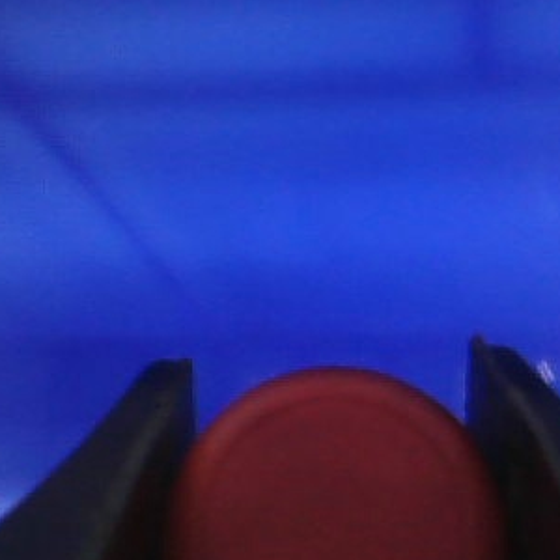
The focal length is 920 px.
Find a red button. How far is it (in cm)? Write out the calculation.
Position in the image: (338, 512)
Endpoints: (172, 505), (499, 505)
Size in pixels = 499 - 172 = 327 px
Physical size ≈ 3.4 cm
Depth = focal length · physical size / size in pixels = 920 · 3.4 / 327 = 9.6 cm
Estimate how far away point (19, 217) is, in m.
0.190
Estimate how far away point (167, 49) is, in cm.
13.5
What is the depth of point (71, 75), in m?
0.142
